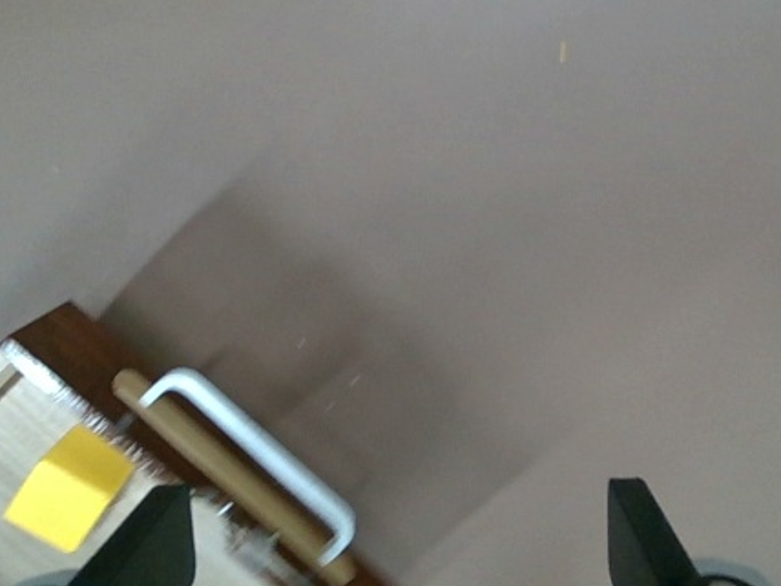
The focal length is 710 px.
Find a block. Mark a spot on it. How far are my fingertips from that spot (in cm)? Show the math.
Where the fingertips would meet: at (401, 495), depth ≈ 16.4 cm
Block: at (68, 488), depth ≈ 44.3 cm
Forward = object depth − fingertip depth = 44.3 − 16.4 = 27.9 cm
Right of the fingertips ≈ -22.9 cm
Down from the fingertips ≈ 9.8 cm
Straight-line distance = √(forward² + right² + down²) = √(27.9² + (-22.9)² + 9.8²) = 37.4 cm
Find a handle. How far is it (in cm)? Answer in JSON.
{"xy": [265, 448], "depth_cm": 46.7}
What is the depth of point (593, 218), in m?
0.568
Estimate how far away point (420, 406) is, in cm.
61.1
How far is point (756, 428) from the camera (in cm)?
61.2
